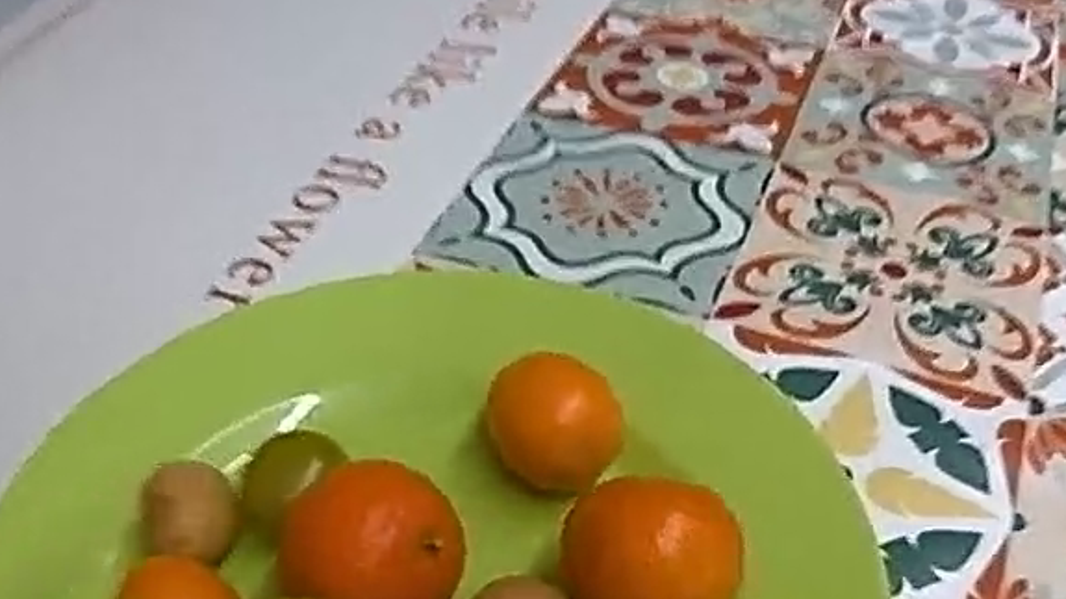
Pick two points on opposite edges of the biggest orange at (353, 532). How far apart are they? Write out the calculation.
True size ≈ 4.1 cm
Endpoints: (289, 505), (463, 580)
Size in pixels = sqrt((463 - 289)^2 + (580 - 505)^2) = 189 px
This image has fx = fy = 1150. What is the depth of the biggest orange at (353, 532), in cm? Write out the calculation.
Distance from the camera = focal length * true size / size in pixels = 1150 * 4.1 / 189 = 24.9 cm
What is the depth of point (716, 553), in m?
0.239
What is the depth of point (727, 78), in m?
0.441
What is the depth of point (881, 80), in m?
0.438
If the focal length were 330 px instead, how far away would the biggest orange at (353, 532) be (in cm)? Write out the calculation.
Distance from the camera = focal length * true size / size in pixels = 330 * 4.1 / 189 = 7.2 cm
